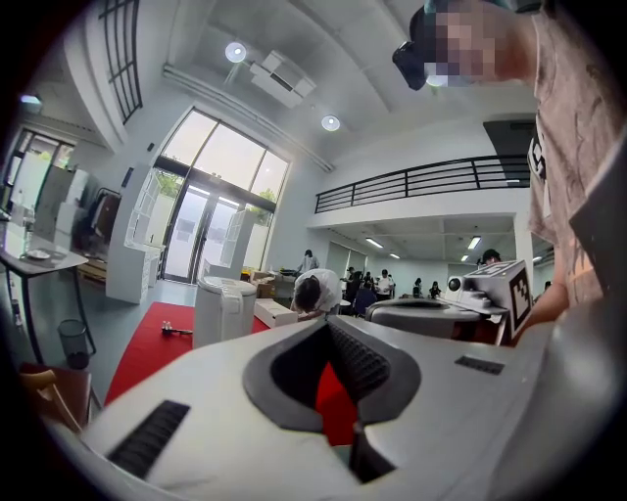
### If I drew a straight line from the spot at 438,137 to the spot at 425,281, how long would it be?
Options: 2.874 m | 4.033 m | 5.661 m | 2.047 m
5.661 m

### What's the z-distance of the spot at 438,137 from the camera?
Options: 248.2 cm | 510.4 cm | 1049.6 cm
248.2 cm

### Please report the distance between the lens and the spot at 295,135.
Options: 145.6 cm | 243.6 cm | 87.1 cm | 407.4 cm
407.4 cm

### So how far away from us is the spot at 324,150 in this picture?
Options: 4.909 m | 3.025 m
4.909 m

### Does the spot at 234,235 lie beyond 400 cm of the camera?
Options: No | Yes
No

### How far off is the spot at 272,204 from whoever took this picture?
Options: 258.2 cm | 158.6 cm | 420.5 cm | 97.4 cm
420.5 cm

